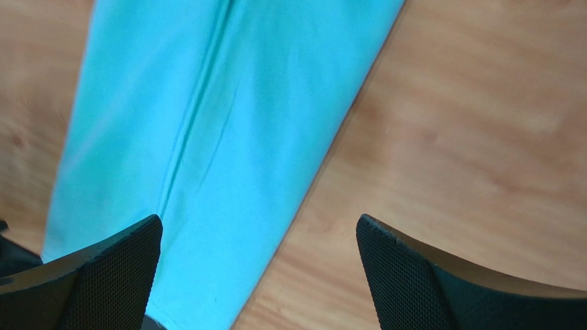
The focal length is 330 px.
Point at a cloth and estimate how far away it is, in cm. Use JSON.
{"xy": [222, 79], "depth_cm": 26.0}
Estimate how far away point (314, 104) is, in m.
0.248
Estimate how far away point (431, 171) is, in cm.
24.2
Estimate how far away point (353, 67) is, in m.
0.235
